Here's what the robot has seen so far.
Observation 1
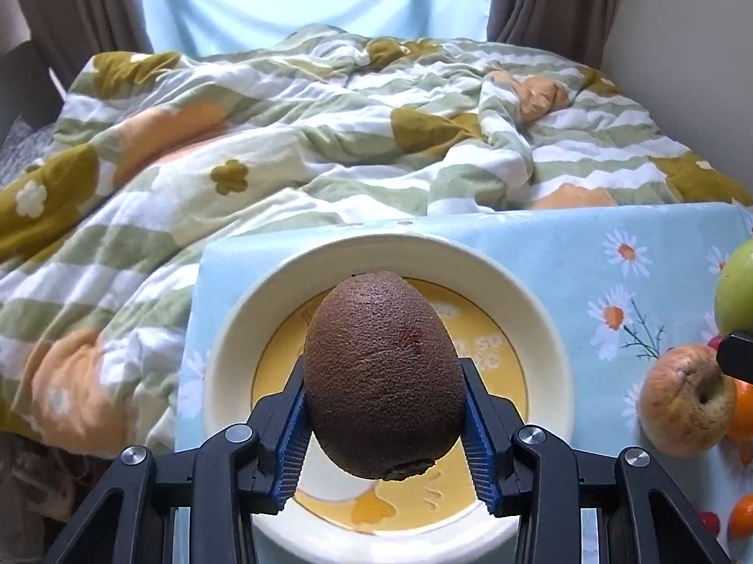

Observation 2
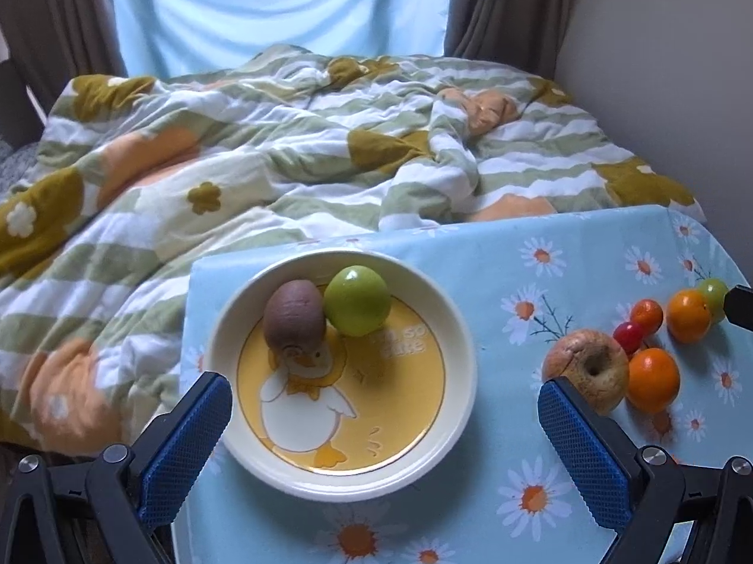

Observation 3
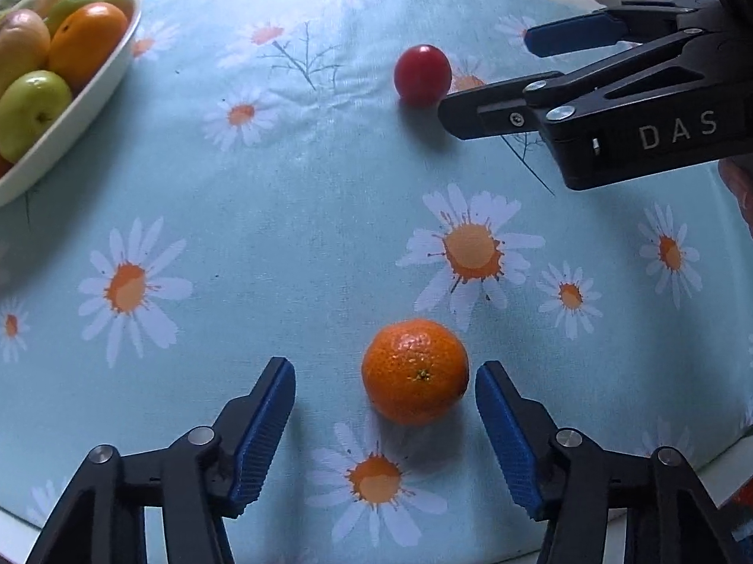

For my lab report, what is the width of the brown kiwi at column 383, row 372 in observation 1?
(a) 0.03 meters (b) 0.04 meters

b

